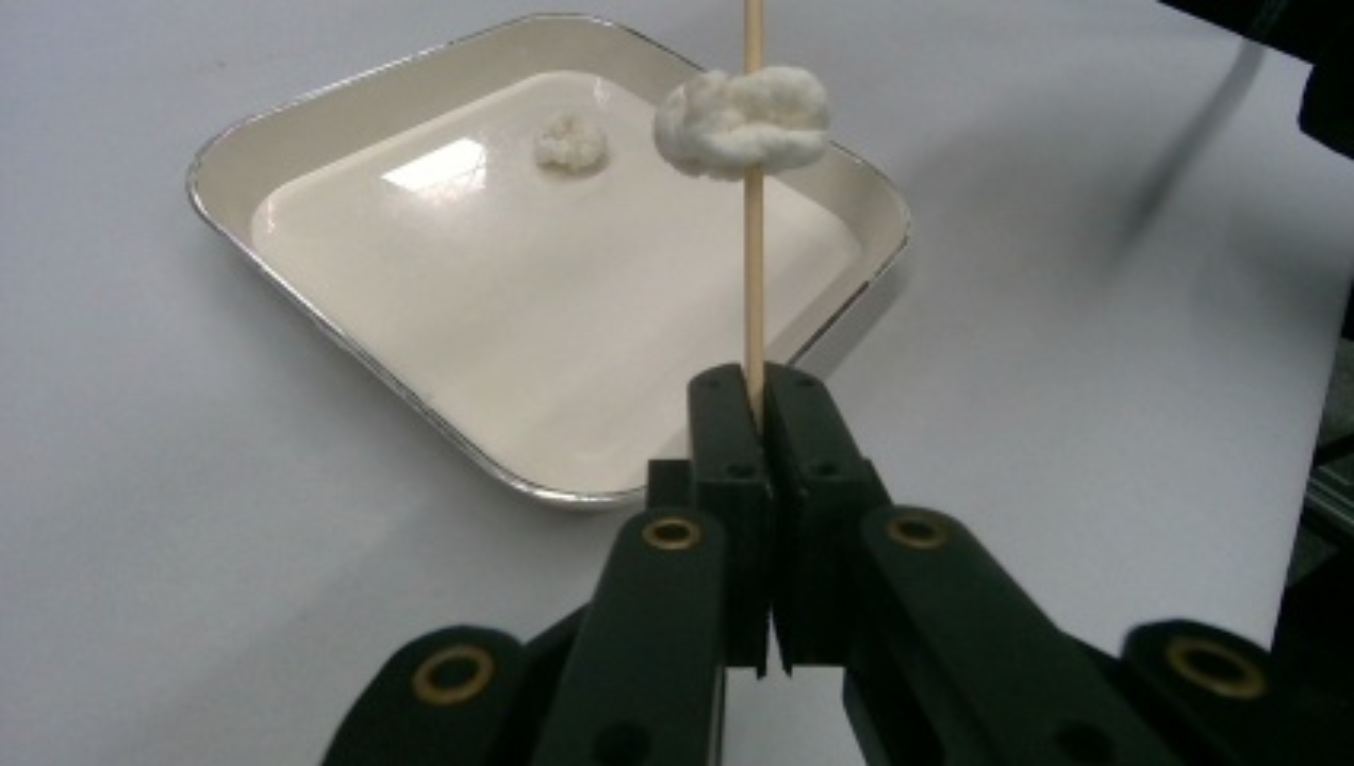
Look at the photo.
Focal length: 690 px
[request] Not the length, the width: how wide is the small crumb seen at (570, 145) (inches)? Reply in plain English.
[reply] Side to side, the width of the small crumb seen at (570, 145) is about 0.8 in.
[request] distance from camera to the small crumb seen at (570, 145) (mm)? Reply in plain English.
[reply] The small crumb seen at (570, 145) has a depth from the camera of 204 mm.
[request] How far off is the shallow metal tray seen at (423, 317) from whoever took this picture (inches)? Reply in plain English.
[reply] The estimated depth of the shallow metal tray seen at (423, 317) from the camera is 6.6 in.
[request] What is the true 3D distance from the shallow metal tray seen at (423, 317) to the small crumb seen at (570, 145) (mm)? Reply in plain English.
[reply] The distance from the shallow metal tray seen at (423, 317) to the small crumb seen at (570, 145) is 72 mm.
